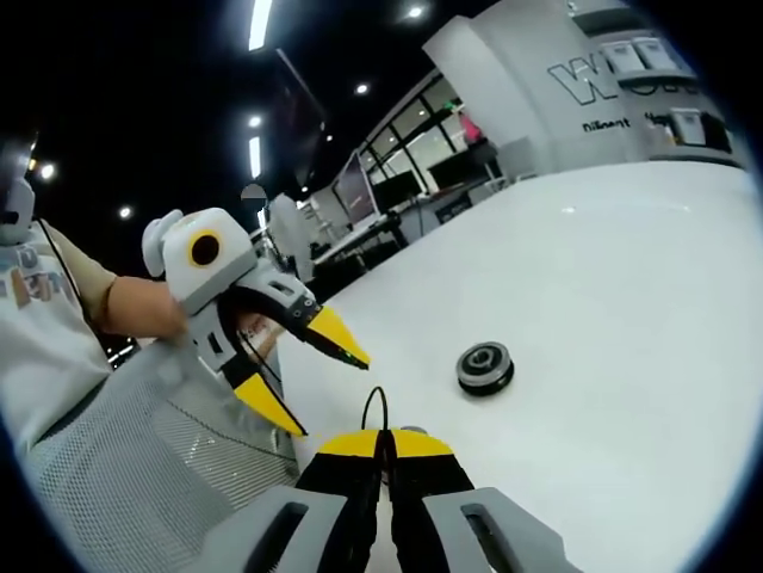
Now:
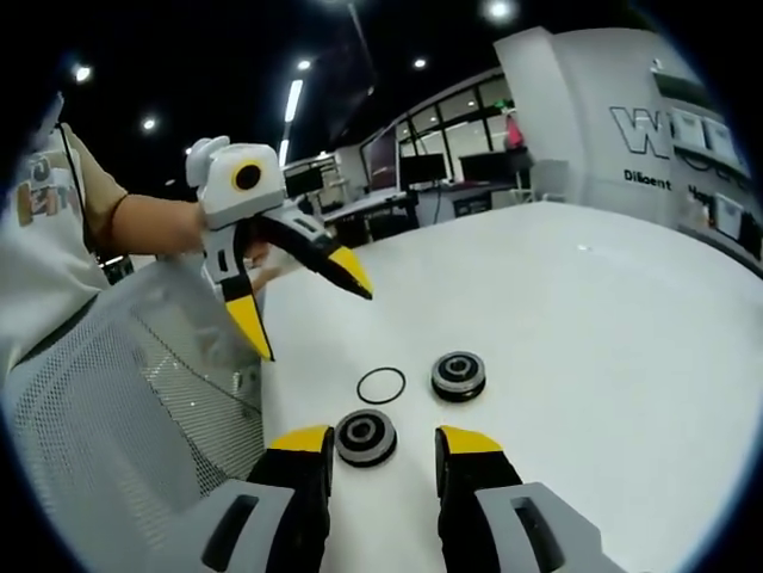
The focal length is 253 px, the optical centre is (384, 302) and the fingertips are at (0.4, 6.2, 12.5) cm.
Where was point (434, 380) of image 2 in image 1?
[460, 379]
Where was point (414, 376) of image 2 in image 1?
[439, 381]
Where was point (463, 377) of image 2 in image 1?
[489, 368]
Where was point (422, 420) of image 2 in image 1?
[455, 422]
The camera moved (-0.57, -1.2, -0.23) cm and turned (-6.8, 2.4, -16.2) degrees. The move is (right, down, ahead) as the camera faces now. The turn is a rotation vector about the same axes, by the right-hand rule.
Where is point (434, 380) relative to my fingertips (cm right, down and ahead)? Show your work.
Same point in image 1: (460, 379)
Lens distortion: too large to triangulate
Depth ~ 18.4 cm
Right of the camera ~ 3.8 cm
Down from the camera ~ 5.9 cm
From the fingertips = (right, down, depth) - fingertips = (3.8, 5.9, 18.4) - (0.4, 6.2, 12.5) = (3.4, -0.3, 5.9) cm
If I closed now, would that point be between the fingertips? no
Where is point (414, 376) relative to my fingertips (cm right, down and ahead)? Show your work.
Same point in image 1: (439, 381)
Lens distortion: too large to triangulate
Depth ~ 21.2 cm
Right of the camera ~ 2.6 cm
Down from the camera ~ 6.4 cm
From the fingertips = (right, down, depth) - fingertips = (2.6, 6.4, 21.2) - (0.4, 6.2, 12.5) = (2.2, 0.2, 8.7) cm
If I closed now, would that point be between the fingertips? no
